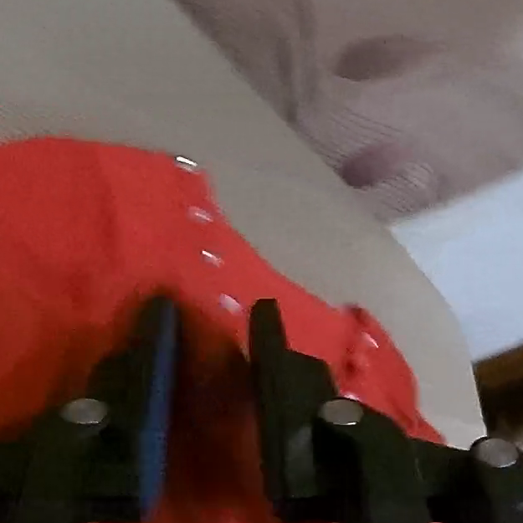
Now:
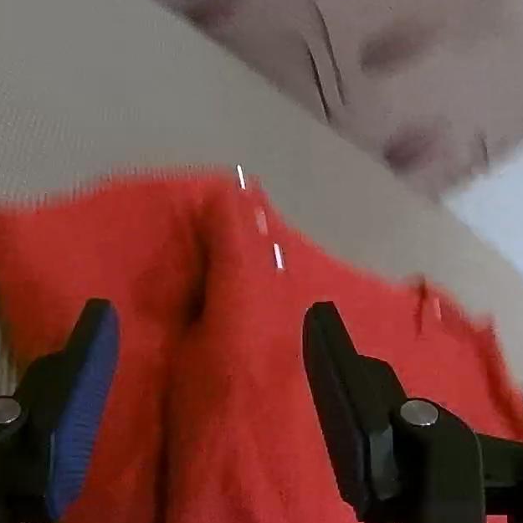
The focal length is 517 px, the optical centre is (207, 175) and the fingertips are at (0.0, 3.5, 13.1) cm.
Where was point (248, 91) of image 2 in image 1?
[212, 72]
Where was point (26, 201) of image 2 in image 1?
out of view
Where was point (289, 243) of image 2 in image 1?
[226, 238]
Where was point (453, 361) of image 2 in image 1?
[371, 381]
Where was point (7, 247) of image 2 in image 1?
out of view
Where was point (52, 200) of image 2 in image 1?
out of view
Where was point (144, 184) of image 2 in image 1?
[69, 146]
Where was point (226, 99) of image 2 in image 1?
[187, 75]
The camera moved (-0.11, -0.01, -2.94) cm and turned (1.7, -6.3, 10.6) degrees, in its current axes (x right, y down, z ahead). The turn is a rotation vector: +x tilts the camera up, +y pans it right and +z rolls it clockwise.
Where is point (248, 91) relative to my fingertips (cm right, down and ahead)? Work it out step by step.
Match in image 1: (212, 72)
Lens distortion: small
Without the rotation = (212, 72) rotated by (-1.7, 6.3, -10.6) degrees = (251, 83)
Parallax in y = 83 - 91 = -8 px, too small to triangulate
Depth ≈ 35.8 cm
Right of the camera = (x - centre x) · depth / focal length = (248 - 207) · 35.8 / 517 = 2.8 cm
Down from the camera = (y - centre y) · depth / focal length = (91 - 175) · 35.8 / 517 = -5.8 cm
From the fingertips = (right, down, depth) - fingertips = (2.8, -5.8, 35.8) - (0.0, 3.5, 13.1) = (2.8, -9.3, 22.7) cm
Between the fingers? no
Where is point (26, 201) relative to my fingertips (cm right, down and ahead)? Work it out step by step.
Match in image 1: out of view, so can't triangulate
Depth ≈ 18.6 cm
Right of the camera ≈ -6.8 cm
Down from the camera ≈ 1.0 cm
From the fingertips = (right, down, depth) - fingertips = (-6.8, 1.0, 18.6) - (0.0, 3.5, 13.1) = (-6.8, -2.5, 5.5) cm
Between the fingers? no
